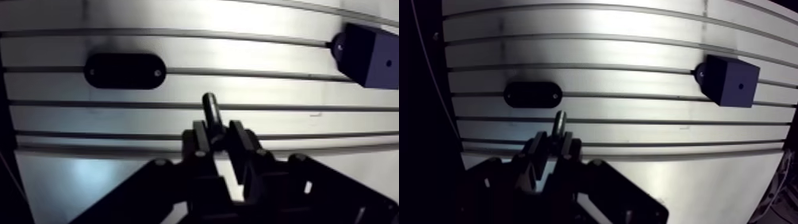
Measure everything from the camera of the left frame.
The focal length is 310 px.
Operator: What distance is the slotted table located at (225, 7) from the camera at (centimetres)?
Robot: The slotted table located at (225, 7) sits about 35.7 centimetres away.
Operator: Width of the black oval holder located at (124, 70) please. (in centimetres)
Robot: Close to 4.5 centimetres.
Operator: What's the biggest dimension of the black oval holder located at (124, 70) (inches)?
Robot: Maybe 4.1 inches.
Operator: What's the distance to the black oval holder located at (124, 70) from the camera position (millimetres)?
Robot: Around 370 millimetres.
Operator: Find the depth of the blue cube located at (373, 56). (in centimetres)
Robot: It's roughly 31.5 centimetres from the lens.
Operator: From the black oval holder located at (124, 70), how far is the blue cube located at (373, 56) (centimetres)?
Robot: Estimated: 31.9 centimetres.
